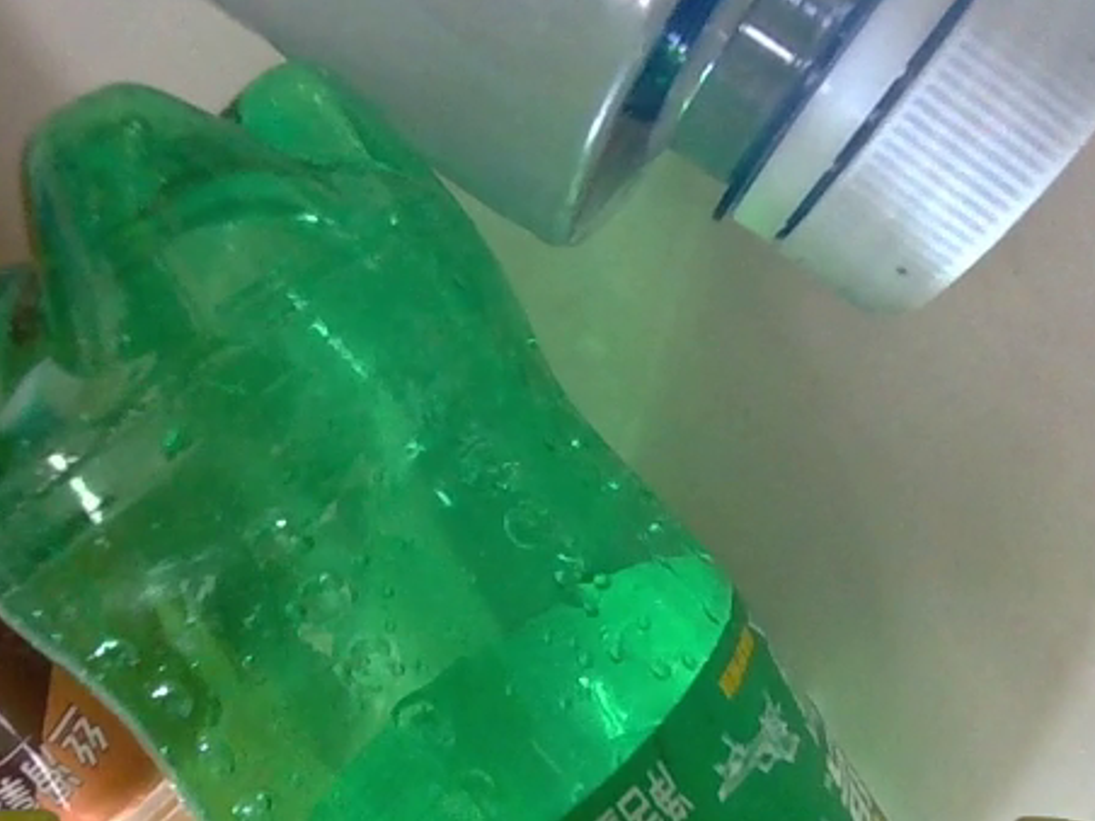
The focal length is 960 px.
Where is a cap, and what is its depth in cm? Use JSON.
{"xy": [992, 59], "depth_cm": 6.5}
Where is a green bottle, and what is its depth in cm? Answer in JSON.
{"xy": [253, 449], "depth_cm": 7.4}
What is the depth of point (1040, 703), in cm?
12.2
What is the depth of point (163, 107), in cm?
7.4
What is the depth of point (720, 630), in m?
0.09
